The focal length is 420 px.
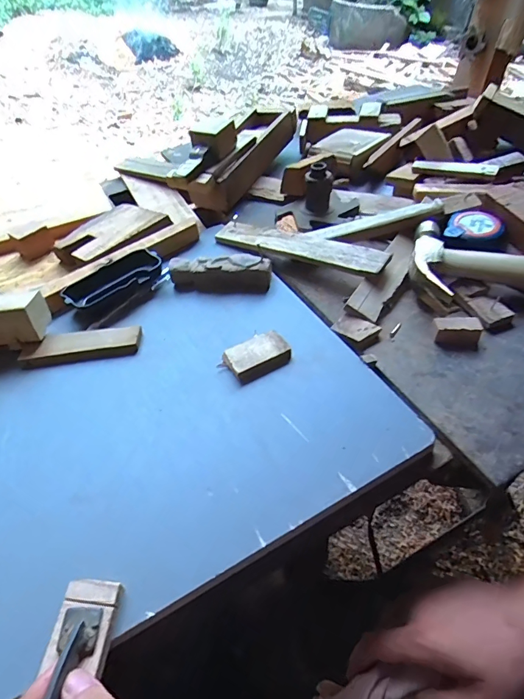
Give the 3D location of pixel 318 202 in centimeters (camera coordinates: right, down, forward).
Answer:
(7.4, -19.3, 54.7)

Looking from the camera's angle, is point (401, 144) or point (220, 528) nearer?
point (220, 528)

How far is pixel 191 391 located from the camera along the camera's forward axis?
0.377m

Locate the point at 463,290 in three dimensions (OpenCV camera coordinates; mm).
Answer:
(209, -61, 432)

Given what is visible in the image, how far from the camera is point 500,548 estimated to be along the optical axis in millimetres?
917

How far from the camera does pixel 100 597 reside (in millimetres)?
258

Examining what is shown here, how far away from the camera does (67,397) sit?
0.383 metres

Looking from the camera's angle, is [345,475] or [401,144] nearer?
[345,475]

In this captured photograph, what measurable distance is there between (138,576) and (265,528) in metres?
0.089

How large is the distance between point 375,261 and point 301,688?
42.5 centimetres

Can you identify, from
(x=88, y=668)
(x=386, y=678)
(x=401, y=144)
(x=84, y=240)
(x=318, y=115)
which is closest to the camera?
(x=88, y=668)

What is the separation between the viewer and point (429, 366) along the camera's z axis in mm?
387

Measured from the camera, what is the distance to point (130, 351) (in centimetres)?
41.5

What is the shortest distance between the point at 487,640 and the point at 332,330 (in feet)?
0.892

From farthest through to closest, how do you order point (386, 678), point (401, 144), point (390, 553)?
1. point (390, 553)
2. point (401, 144)
3. point (386, 678)

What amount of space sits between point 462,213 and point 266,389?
322mm

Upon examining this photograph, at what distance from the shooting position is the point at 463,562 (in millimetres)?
900

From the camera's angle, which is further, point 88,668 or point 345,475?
point 345,475

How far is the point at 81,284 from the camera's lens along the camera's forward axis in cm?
47.6

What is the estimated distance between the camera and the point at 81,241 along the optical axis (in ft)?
1.780

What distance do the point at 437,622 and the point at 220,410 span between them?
0.234 metres

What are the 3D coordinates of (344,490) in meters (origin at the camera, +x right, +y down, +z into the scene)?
(0.060, 0.103, 0.305)

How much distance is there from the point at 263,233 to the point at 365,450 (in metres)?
0.304
